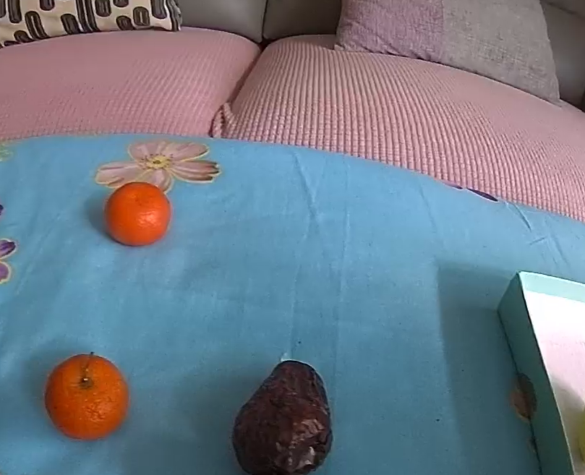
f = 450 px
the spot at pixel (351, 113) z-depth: 43.7 centimetres
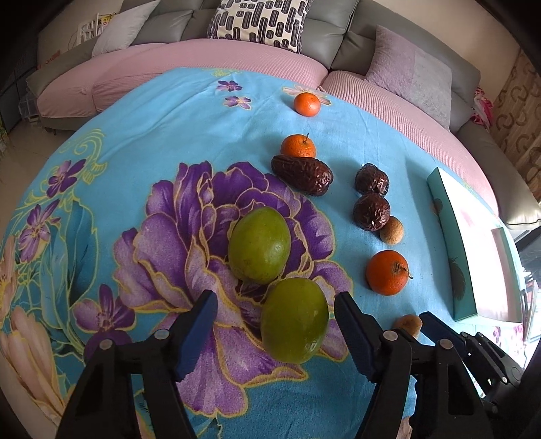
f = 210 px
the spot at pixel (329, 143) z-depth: 22.6 centimetres
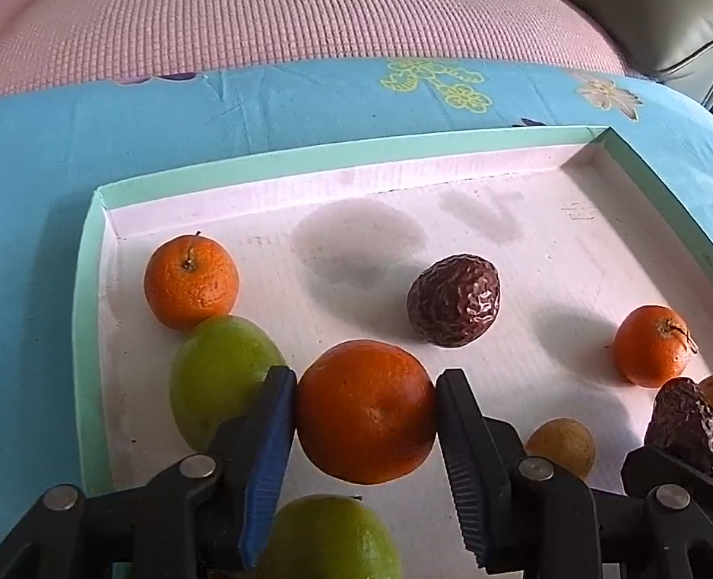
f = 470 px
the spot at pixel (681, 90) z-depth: 45.8 centimetres
